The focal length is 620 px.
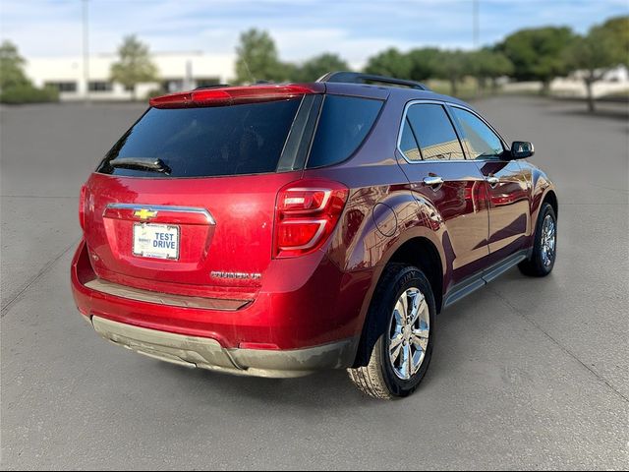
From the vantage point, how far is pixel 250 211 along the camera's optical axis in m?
2.93

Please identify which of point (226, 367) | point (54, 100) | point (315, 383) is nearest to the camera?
point (226, 367)

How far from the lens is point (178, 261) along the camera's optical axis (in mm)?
3111

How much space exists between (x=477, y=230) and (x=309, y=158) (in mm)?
1935

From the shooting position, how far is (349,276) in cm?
304

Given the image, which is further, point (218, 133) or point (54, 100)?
point (54, 100)

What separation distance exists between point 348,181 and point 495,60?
244ft

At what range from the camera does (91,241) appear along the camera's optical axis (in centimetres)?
353

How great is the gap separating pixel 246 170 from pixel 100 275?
1.15 metres

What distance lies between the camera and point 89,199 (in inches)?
140

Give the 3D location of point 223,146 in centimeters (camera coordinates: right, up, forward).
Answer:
(-47, 46, 320)

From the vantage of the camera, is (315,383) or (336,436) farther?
(315,383)

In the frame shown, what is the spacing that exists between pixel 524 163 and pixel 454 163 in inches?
68.5

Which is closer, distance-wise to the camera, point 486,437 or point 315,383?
point 486,437

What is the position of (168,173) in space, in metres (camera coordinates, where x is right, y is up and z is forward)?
(-0.76, 0.33, 3.22)

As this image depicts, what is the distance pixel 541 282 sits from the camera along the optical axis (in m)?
6.07

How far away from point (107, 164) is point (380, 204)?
1641 millimetres

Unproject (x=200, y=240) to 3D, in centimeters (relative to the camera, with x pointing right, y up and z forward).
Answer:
(-56, -2, 304)

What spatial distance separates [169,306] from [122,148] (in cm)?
115

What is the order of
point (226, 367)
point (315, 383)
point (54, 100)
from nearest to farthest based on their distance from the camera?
point (226, 367) → point (315, 383) → point (54, 100)

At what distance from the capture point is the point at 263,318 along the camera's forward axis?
289 cm

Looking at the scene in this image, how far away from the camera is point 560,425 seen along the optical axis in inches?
128

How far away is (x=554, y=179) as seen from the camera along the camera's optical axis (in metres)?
11.8
